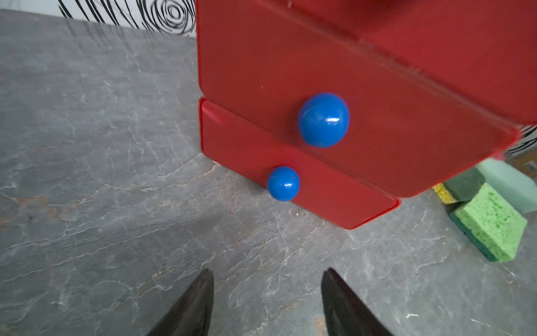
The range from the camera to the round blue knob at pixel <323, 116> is eleven centimetres.
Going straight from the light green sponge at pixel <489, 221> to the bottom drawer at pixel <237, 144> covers thirty-six centimetres.
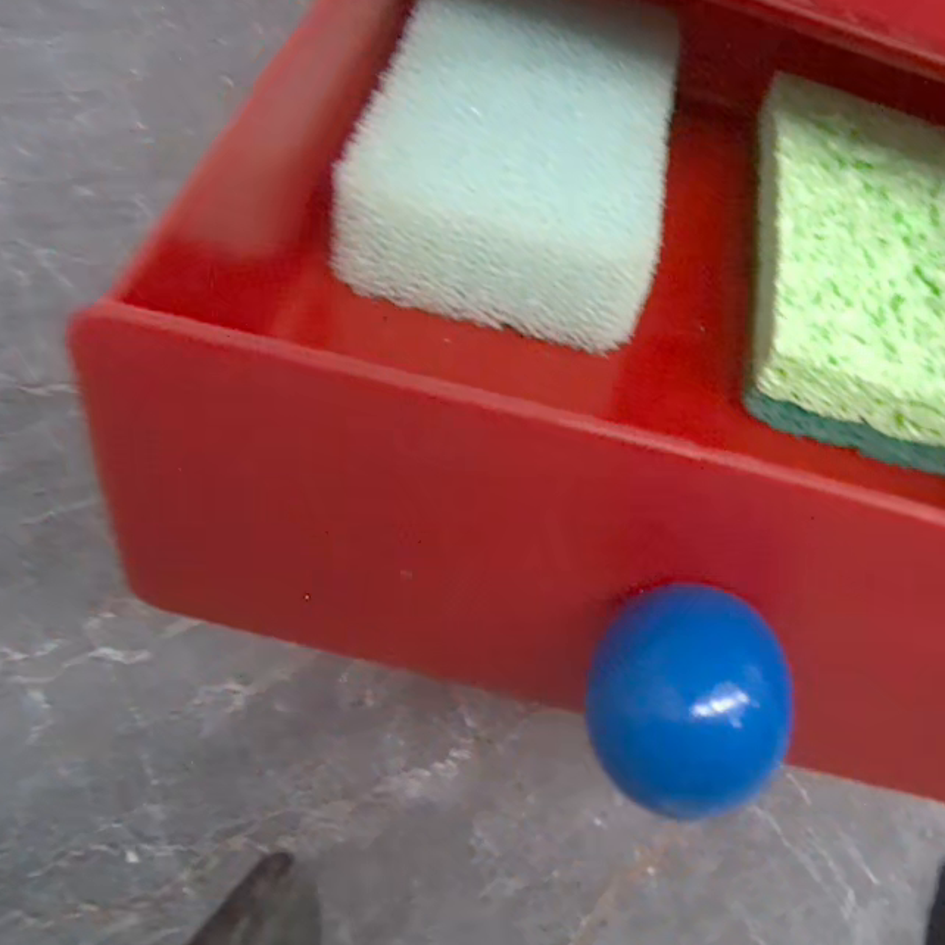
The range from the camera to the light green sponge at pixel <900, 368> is twenty-two centimetres.
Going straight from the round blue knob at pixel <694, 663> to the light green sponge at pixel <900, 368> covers eleven centimetres.
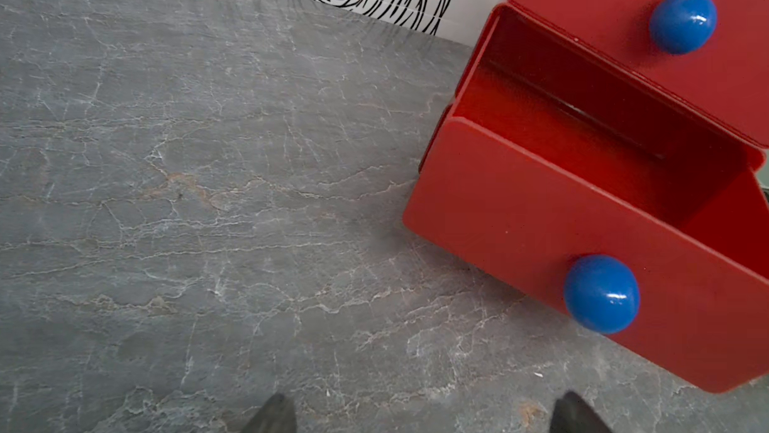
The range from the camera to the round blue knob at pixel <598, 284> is seventeen centimetres.
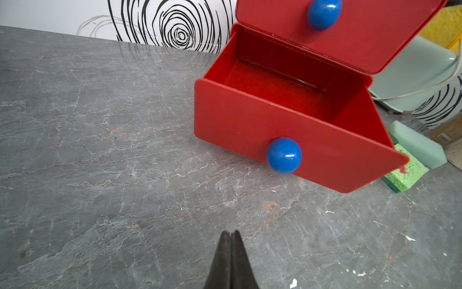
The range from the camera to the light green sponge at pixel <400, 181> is thirty centimetres.
